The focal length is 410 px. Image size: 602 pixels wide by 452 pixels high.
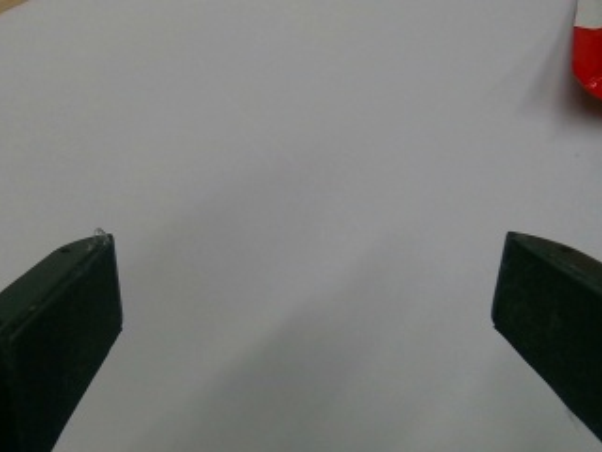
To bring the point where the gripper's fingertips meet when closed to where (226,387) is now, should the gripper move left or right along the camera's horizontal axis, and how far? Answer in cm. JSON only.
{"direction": "left", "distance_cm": 2.4}

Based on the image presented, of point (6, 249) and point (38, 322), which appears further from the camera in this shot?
point (6, 249)

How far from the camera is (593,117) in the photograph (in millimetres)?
196

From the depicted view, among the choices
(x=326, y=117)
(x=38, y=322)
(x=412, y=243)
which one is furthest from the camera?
(x=326, y=117)

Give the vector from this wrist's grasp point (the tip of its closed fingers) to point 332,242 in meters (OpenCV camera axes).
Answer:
(0.014, -0.001, 0.054)

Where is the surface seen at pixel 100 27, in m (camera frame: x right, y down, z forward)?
(-0.143, -0.142, 0.277)

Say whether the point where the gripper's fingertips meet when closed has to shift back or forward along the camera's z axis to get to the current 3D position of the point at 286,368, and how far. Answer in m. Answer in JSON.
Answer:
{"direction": "forward", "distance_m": 0.027}

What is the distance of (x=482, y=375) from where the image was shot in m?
0.137

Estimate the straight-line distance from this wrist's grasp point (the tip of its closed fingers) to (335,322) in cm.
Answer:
4.7

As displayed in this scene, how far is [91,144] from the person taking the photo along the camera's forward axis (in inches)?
8.32

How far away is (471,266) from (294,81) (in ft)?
0.441

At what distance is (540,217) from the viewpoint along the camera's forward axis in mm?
169

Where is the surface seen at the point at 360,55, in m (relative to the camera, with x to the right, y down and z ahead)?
(0.033, -0.096, 0.235)

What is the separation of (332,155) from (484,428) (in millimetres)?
122

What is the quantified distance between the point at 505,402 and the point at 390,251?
6.2 cm

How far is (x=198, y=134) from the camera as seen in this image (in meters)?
0.209

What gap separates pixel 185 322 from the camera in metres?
0.153

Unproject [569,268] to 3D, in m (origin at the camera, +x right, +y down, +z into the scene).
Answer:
(0.049, 0.008, 0.080)

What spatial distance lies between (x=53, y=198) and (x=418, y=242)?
0.172 m

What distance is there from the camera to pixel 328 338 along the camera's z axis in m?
0.146

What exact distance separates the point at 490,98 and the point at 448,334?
0.124 metres

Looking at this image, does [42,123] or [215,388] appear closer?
[215,388]

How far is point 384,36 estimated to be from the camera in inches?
9.54

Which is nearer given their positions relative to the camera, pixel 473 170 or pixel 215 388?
pixel 215 388

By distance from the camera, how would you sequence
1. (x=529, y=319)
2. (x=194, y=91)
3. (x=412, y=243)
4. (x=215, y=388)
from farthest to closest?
(x=194, y=91) → (x=412, y=243) → (x=215, y=388) → (x=529, y=319)

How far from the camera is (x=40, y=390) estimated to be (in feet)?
0.200

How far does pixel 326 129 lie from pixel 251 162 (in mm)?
41
